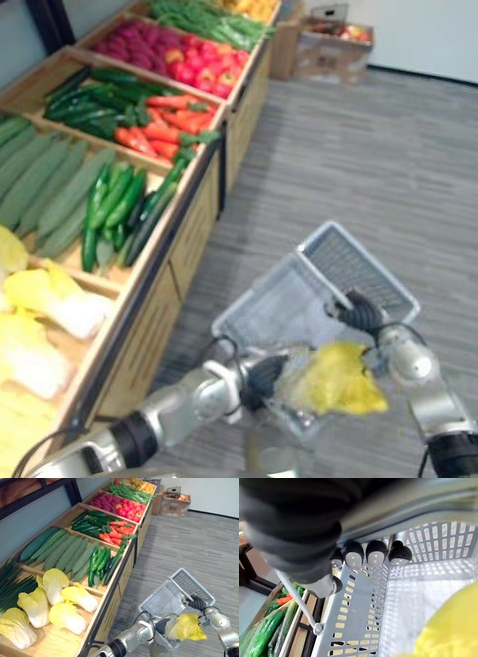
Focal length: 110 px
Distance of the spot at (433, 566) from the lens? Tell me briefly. It's about 28.6 cm away.
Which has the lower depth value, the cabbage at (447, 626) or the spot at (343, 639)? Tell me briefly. The nearer one is the cabbage at (447, 626).
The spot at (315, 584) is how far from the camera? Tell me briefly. Looks like 8.2 cm.
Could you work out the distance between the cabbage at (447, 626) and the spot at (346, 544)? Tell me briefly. My estimate is 17.5 cm.
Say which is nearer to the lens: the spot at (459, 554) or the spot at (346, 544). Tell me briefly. The closer one is the spot at (346, 544).
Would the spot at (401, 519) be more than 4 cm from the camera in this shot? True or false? True.
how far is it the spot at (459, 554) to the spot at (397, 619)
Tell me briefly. About 20.6 cm apart.
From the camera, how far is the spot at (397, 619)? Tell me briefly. Looks like 27.7 cm.
